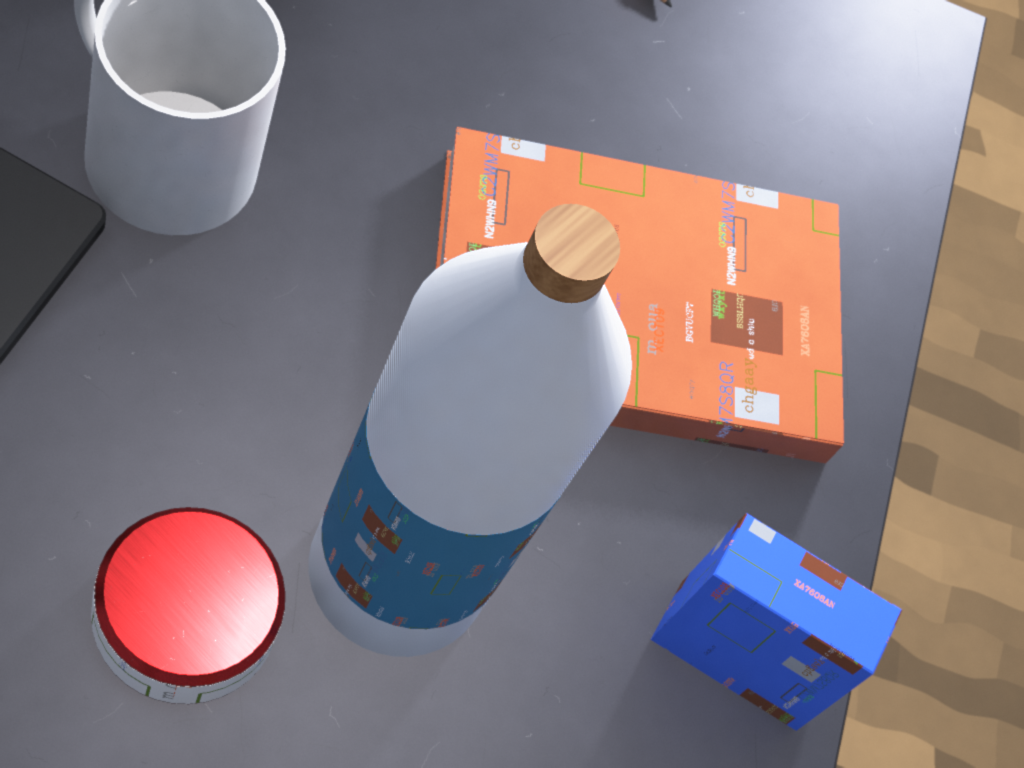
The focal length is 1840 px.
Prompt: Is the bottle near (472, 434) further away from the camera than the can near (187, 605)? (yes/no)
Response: No.

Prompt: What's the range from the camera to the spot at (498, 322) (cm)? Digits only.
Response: 64.3

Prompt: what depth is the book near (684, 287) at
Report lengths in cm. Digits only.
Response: 97.5

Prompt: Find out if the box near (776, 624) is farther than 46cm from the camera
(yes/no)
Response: Yes.

